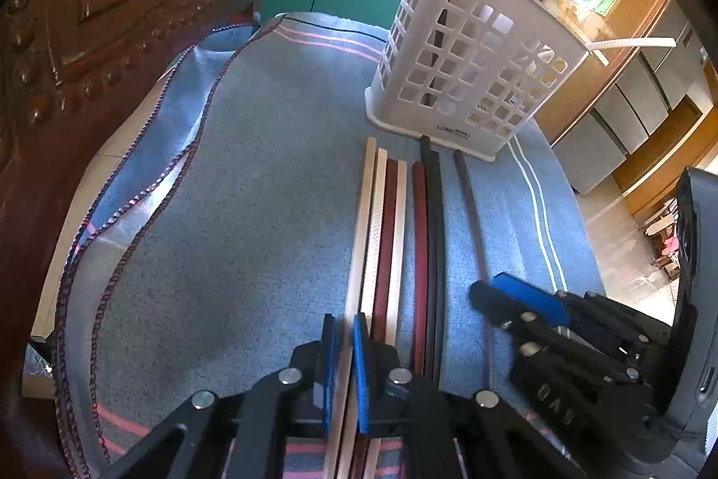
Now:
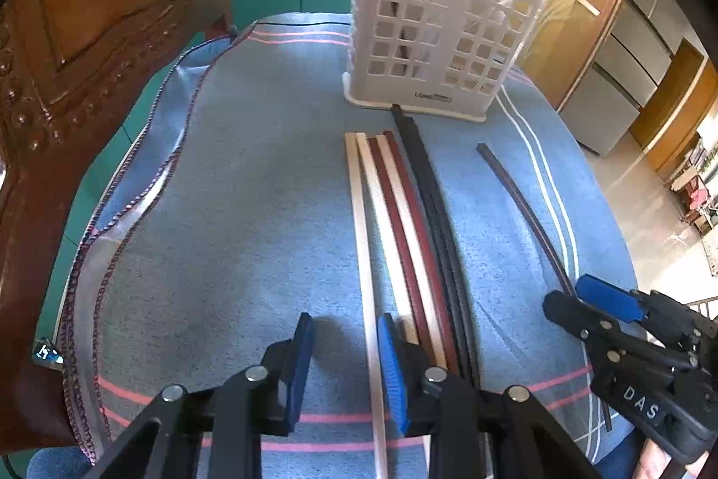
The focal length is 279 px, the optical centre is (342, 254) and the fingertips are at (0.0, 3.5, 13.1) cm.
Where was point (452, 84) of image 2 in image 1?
[474, 123]
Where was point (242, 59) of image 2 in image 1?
[266, 53]
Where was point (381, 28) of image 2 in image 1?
[423, 57]
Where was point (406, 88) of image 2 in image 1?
[430, 119]
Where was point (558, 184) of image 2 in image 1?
[553, 233]
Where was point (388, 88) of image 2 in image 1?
[414, 115]
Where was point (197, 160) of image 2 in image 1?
[214, 159]
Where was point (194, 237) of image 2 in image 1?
[208, 252]
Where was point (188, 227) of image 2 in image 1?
[203, 240]
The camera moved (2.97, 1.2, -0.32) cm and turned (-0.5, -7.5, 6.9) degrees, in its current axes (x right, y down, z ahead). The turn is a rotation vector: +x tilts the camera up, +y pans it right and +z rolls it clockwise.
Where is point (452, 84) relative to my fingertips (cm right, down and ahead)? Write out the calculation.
Match in image 1: (474, 123)
Lens distortion: noticeable, but triangulation still works here
Without the rotation = (474, 123) rotated by (0.5, 7.5, -6.9) degrees = (504, 92)
Parallax in x = 504 − 452 = 52 px
Pixels from centre = 504 − 342 = 162 px
Depth = (focal length × move right − pixels from centre × move ahead) ÷ parallax = (279 × 2.97 − 162 × (-0.32)) ÷ 52 = (828.63 − (-51.84)) ÷ 52 = 880.47 ÷ 52 = 16.9 cm
Right of the camera ≈ 8.3 cm
Down from the camera ≈ -12.8 cm
Offset = (right, down, depth) − fingertips = (8.3, -12.8, 16.9) − (0.0, 3.5, 13.1) = (8.3, -16.3, 3.8) cm
Between the fingers? no
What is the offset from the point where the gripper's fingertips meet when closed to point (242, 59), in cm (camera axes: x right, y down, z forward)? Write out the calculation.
Match in image 1: (266, 53)
Lens distortion: too large to triangulate
Estimated depth ≈ 18.5 cm
Right of the camera ≈ -8.6 cm
Down from the camera ≈ -16.8 cm
Offset = (right, down, depth) − fingertips = (-8.6, -16.8, 18.5) − (0.0, 3.5, 13.1) = (-8.6, -20.3, 5.4) cm
Between the fingers? no
